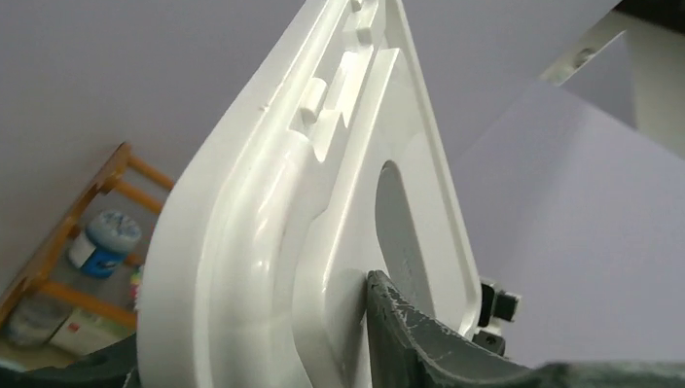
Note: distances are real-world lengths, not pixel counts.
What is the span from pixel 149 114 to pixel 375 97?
47.6 cm

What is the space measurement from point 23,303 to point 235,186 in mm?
598

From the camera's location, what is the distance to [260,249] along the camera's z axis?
79 millimetres

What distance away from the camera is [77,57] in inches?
18.49

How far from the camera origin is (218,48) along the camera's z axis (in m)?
0.552

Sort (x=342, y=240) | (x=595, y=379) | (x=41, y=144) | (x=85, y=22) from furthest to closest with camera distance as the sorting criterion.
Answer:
(x=41, y=144)
(x=85, y=22)
(x=342, y=240)
(x=595, y=379)

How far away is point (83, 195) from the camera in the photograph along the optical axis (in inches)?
20.98

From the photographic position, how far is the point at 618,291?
805 mm

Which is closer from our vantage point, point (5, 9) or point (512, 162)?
point (5, 9)

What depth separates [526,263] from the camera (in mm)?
886

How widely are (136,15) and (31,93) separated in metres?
0.149

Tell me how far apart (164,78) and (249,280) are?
0.533 metres

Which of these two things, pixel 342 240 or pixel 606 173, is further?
pixel 606 173

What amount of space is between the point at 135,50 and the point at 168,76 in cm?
5.0

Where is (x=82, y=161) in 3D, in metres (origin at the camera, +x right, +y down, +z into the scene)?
(-0.343, -0.042, 0.537)

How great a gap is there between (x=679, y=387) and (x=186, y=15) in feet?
1.873

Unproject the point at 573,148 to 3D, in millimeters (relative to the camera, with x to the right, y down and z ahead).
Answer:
(504, -99, 933)

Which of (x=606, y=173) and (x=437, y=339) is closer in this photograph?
(x=437, y=339)

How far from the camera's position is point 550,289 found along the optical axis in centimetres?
85.0

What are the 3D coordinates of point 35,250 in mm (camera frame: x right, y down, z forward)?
(-438, 80, 573)

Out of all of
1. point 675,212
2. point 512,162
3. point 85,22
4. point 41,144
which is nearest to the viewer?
point 85,22

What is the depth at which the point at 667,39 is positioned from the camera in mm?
2247

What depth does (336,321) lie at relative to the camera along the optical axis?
0.349ft
